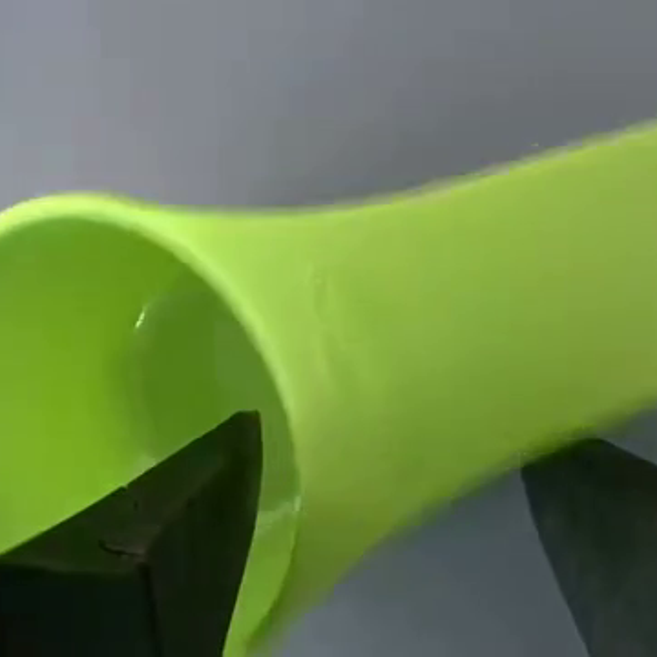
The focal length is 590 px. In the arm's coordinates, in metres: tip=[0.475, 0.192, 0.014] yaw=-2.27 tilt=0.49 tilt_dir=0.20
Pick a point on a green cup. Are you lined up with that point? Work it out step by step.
Green cup: pixel (353, 347)
Spot straight below the gripper: (393, 436)
Error right in the image ≈ 0.007 m, after correcting for the viewing angle (in raw pixels, the point is left of the landing spot)
Error up in the image ≈ 0.019 m
Image right, in the arm's axes = (cos(yaw), sin(yaw)) = (cos(-2.27), sin(-2.27)) = (-0.644, -0.765)
Image up, in the arm's axes = (-sin(yaw), cos(yaw)) = (0.765, -0.644)
Move = error right × image right + error up × image up = 0.007 × (-0.644, -0.765) + 0.019 × (0.765, -0.644) = (0.010, -0.018) m
Goal = tip + move = (0.475, 0.192) + (0.010, -0.018) = (0.485, 0.174) m
Distance to move = √(0.010² + (-0.018)²) = 0.021 m
Lined up (within 0.02 m)? 0.021 ≥ 0.02, so no
